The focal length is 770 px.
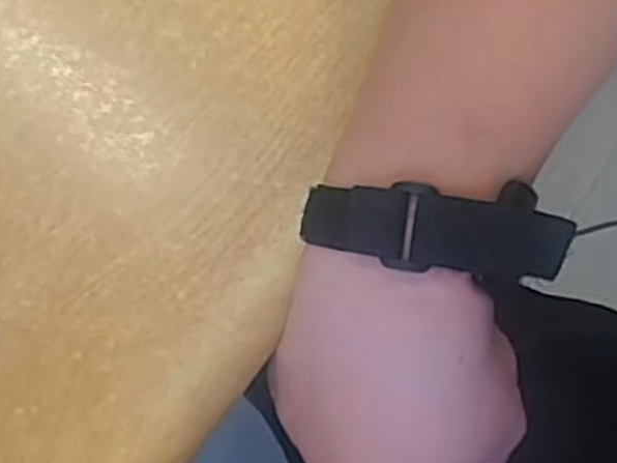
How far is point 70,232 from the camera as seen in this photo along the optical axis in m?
0.29

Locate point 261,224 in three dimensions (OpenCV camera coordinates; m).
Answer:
(-0.019, -0.003, 0.296)

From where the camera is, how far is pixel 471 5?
0.26 m

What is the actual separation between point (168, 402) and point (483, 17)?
0.17m

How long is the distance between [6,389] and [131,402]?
0.04m

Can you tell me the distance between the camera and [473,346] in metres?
0.26

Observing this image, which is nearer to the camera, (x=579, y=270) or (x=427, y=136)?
(x=427, y=136)

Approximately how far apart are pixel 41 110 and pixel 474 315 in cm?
17.8

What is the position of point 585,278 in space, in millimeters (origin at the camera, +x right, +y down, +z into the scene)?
(269, 44, 817)

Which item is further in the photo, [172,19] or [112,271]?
[172,19]

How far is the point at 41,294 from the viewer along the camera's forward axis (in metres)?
0.28

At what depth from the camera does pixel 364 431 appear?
272 millimetres

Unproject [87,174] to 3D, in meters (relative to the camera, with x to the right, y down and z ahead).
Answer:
(-0.086, -0.022, 0.291)

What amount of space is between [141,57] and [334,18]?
0.269 feet

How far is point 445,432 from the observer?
0.873 feet

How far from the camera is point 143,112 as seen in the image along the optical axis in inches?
11.93

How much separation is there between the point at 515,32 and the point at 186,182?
12.8cm

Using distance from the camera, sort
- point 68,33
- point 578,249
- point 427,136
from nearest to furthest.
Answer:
point 427,136, point 68,33, point 578,249

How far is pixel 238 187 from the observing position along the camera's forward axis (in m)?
0.30

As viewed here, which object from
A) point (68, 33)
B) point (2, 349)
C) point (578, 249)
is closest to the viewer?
point (2, 349)

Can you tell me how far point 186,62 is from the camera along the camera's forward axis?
0.31m

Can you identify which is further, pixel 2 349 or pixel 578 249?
pixel 578 249

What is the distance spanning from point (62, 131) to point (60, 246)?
46 mm
